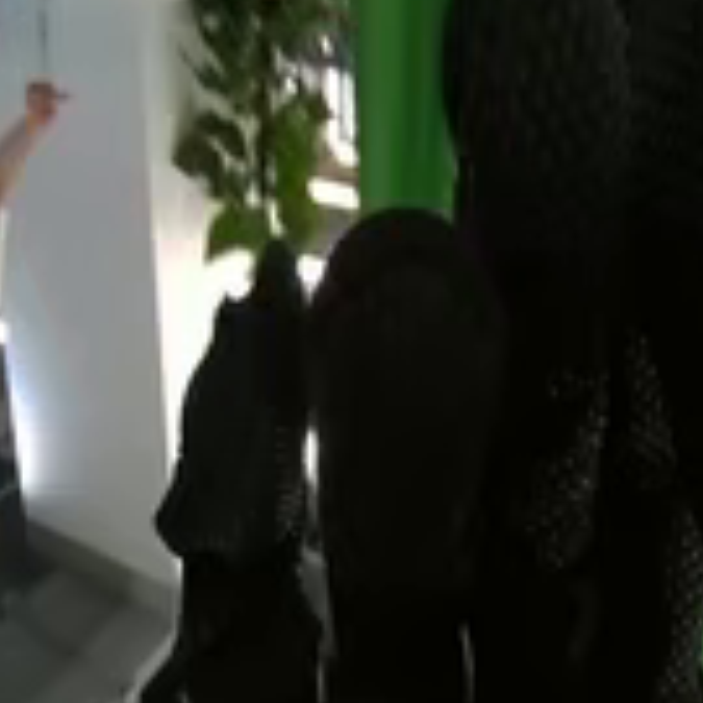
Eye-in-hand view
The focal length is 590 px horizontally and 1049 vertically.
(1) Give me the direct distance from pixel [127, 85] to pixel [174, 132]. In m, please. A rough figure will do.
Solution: The distance is about 0.2 m.
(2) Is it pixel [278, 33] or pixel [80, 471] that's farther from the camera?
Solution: Farther: pixel [80, 471]
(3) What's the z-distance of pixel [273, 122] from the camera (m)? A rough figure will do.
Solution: It's 2.9 m away.
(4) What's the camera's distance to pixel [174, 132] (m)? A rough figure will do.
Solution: It's 2.9 m away.
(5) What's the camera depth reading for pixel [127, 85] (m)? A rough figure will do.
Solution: Its depth is about 2.8 m.
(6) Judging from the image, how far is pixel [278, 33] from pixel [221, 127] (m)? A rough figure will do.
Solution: Roughly 0.4 m.
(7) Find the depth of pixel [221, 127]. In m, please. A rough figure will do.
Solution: That's 3.0 m.
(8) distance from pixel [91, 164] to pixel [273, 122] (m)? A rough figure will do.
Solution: Around 0.8 m.
